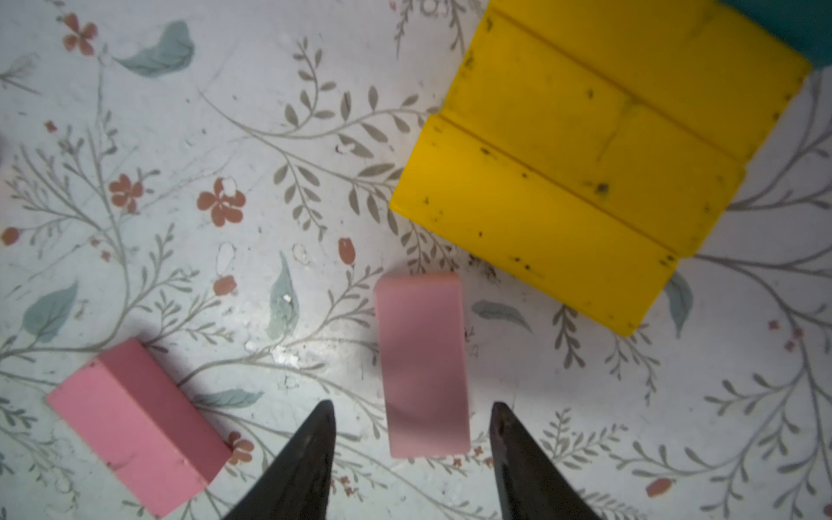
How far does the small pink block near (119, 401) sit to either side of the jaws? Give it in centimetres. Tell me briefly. That's 10.6 cm left.
